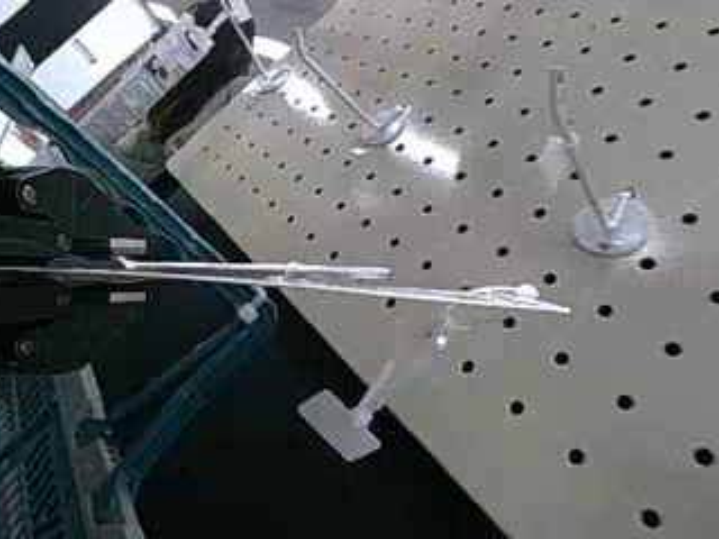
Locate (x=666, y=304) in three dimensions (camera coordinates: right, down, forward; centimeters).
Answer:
(12.9, 1.5, 21.0)

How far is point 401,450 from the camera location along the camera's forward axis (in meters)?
0.231

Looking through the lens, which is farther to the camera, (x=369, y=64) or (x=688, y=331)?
(x=369, y=64)

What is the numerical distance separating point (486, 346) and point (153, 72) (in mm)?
348

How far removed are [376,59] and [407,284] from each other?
238 mm

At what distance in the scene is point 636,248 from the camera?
22.6cm

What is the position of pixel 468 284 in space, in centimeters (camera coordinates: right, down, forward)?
(5.6, 0.8, 25.7)

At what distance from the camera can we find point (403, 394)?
9.41 inches

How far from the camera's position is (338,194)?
342mm

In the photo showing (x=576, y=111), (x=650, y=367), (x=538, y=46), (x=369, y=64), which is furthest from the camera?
(x=369, y=64)

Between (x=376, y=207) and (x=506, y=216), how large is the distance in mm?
85

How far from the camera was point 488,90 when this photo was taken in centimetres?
33.2

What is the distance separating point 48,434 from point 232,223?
0.187 metres

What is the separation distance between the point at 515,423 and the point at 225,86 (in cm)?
146.9

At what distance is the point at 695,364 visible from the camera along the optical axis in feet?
0.634

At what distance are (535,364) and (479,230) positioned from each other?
0.084 meters

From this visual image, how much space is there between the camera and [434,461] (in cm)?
22.1

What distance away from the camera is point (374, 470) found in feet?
0.759

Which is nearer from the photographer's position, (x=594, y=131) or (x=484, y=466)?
(x=484, y=466)

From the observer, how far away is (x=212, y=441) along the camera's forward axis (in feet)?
0.930

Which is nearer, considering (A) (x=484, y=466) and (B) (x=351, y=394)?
(A) (x=484, y=466)

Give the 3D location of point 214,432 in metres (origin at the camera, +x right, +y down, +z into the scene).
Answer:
(-0.087, 0.097, 0.287)

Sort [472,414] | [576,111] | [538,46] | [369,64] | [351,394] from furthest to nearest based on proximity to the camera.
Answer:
[369,64] > [538,46] > [576,111] > [351,394] > [472,414]
